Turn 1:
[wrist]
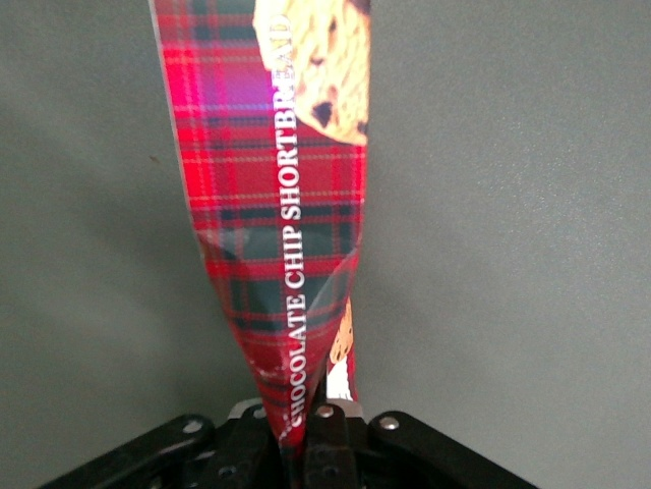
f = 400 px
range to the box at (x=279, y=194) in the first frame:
0.084 metres.
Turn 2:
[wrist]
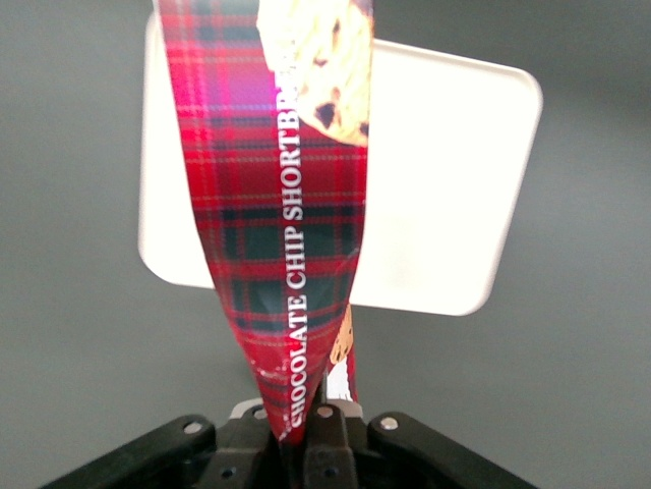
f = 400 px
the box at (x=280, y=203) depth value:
0.086 metres.
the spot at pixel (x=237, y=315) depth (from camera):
0.093 metres.
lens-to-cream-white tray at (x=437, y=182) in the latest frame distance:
0.414 metres.
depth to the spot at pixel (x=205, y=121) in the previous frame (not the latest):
0.078 metres.
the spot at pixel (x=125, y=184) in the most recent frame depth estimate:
0.386 metres.
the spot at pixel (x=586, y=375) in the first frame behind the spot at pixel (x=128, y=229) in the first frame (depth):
0.060 metres.
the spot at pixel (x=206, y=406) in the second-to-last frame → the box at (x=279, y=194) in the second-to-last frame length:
0.170 metres.
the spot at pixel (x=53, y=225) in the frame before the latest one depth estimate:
0.168 metres.
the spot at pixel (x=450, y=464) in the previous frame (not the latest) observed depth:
0.092 metres.
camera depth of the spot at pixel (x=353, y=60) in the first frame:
0.078 metres.
